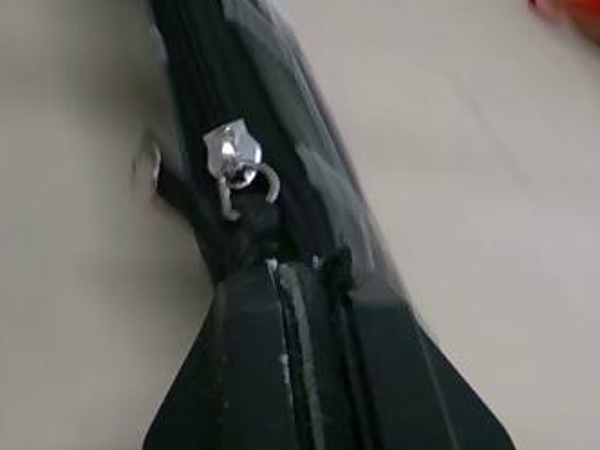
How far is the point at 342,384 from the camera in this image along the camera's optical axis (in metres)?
0.07

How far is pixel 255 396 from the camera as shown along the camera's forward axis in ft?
0.21

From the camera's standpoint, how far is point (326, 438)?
0.06 m

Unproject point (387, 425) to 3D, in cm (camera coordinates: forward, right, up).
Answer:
(6.2, 0.7, -1.7)

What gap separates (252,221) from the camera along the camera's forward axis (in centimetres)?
10.6

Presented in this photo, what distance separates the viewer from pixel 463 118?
35.5cm

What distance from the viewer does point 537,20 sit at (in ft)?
1.69

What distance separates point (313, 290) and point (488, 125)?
0.31 metres

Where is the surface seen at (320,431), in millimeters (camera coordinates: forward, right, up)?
(63, 2, -18)

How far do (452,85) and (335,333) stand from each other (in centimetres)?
31.8

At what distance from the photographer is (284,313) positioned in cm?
7.3

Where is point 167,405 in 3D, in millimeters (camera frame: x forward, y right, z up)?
(65, -12, -17)

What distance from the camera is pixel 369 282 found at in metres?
0.08

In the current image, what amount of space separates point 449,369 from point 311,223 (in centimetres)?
3.9

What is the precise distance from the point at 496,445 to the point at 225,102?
0.07 metres

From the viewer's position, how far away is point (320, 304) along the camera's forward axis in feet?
0.25
